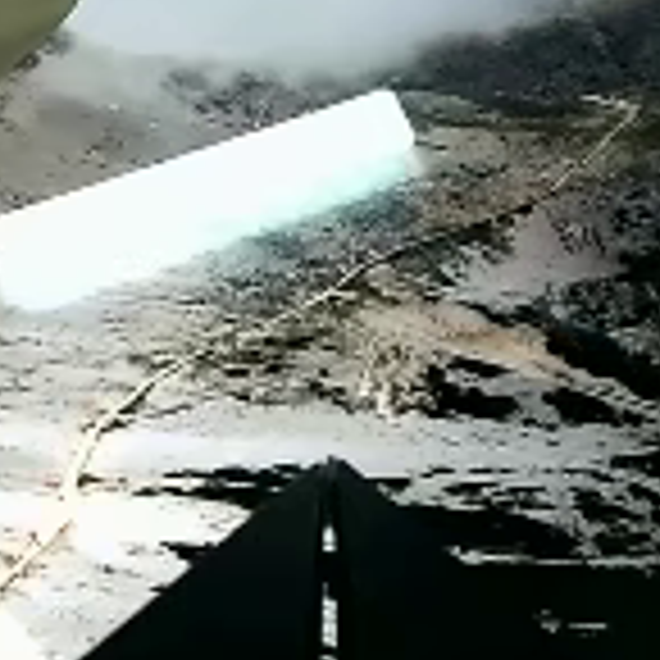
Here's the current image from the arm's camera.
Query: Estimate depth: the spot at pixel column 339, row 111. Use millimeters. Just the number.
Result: 509
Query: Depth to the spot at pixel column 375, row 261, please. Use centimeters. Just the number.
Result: 48.8
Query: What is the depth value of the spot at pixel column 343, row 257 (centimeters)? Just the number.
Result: 48.4
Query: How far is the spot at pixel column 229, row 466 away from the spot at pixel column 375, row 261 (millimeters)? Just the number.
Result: 113
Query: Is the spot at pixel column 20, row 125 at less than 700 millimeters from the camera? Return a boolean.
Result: True
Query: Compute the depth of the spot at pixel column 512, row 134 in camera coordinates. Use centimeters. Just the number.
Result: 52.3
